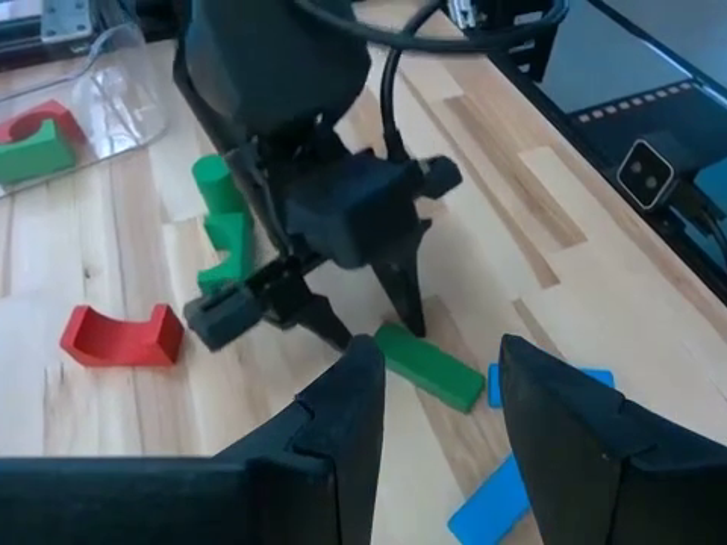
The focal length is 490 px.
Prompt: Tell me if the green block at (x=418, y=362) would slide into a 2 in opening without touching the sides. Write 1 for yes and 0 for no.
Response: 1

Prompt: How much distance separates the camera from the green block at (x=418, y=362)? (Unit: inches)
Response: roughly 12.0 in

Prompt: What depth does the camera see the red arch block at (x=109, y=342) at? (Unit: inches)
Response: roughly 12.4 in

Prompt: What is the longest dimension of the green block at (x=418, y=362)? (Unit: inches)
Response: roughly 2.9 in

